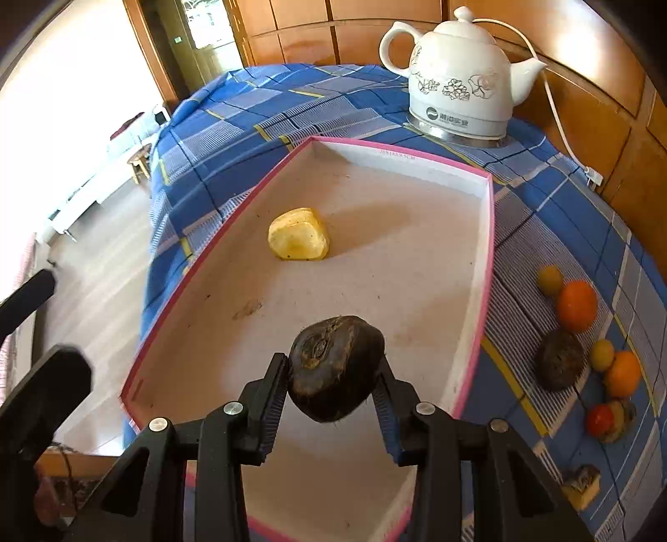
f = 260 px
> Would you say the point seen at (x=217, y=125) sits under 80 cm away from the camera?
Yes.
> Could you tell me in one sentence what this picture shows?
A black robotic gripper holds a dark brown, roundish item over a white tray with a pink edge on a blue checked cloth, with a floral white kettle and several small fruits or vegetables nearby.
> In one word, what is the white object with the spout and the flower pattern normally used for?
Boiling
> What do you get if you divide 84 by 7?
Dividing 84 by 7 gives 12.
